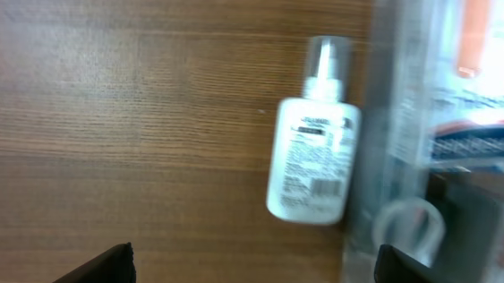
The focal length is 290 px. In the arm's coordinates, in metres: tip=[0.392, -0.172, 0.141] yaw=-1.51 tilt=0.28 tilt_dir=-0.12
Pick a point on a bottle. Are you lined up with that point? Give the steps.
Bottle: at (319, 120)
Where the gripper would land: (246, 161)
Error right in the image ≈ 0.052 m
Error up in the image ≈ 0.039 m
Image right, in the arm's axes = (cos(yaw), sin(yaw)) = (cos(-1.51), sin(-1.51)) = (0.061, -0.998)
Image up, in the arm's axes = (-sin(yaw), cos(yaw)) = (0.998, 0.061)
Move = error right * image right + error up * image up = 0.052 * (0.061, -0.998) + 0.039 * (0.998, 0.061) = (0.042, -0.050) m
Target = tip + move = (0.392, -0.172) + (0.042, -0.050) = (0.434, -0.222) m
Length of the move = sqrt(0.042^2 + (-0.050)^2) = 0.065 m
Lined up (within 0.02 m)? 0.065 >= 0.02, so no
